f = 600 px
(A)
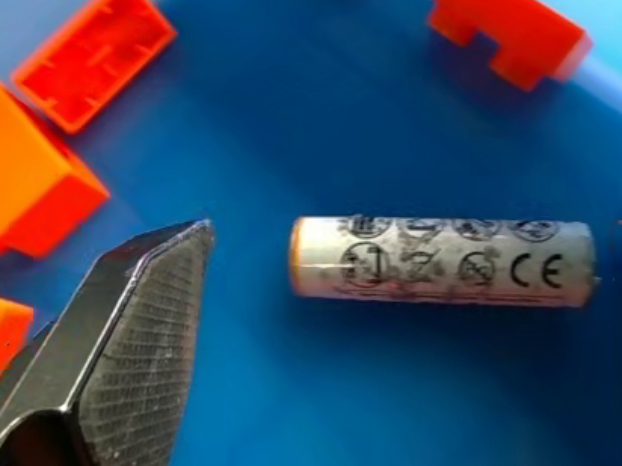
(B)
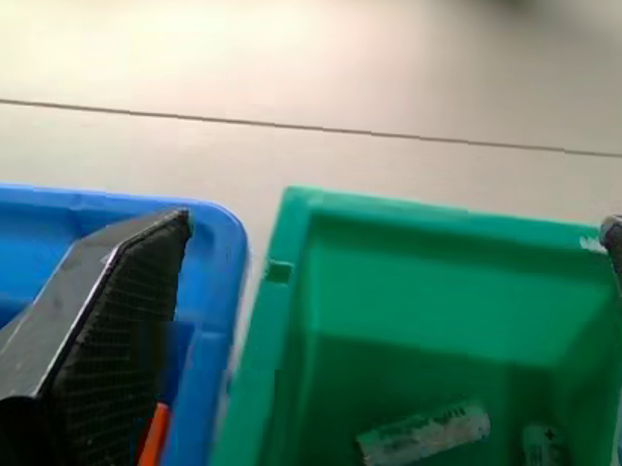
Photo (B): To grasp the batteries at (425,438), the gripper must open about 0.015 m.
